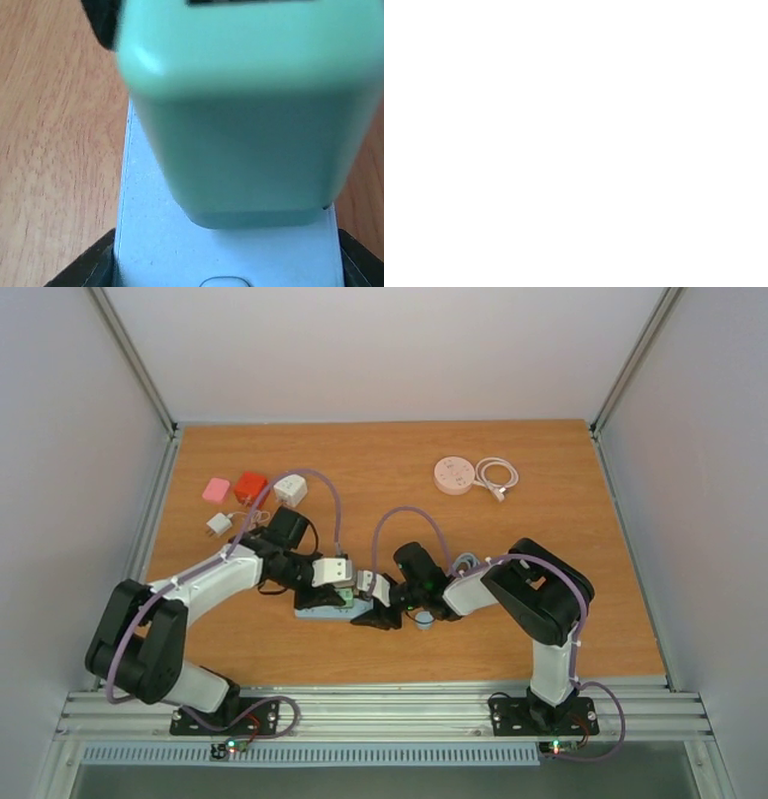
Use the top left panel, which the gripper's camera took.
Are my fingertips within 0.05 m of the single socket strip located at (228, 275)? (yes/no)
Yes.

